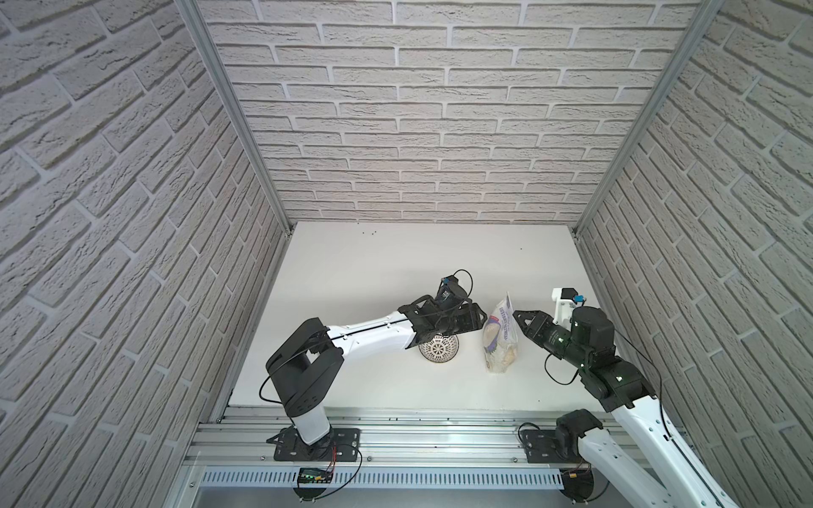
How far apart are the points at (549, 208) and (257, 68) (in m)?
1.06
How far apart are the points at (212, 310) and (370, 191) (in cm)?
62.3
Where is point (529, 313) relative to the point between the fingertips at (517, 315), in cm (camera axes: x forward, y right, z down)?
-4.8, 1.2, -1.4
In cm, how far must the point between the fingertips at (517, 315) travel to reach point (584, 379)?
22.0
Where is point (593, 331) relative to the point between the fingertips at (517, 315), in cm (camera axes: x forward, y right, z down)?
-21.3, 6.6, -1.2
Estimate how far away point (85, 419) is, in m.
0.51
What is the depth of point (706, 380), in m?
0.71
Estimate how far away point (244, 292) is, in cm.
97.3
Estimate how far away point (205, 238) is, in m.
0.79
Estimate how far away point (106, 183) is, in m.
0.53
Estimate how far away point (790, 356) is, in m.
0.55
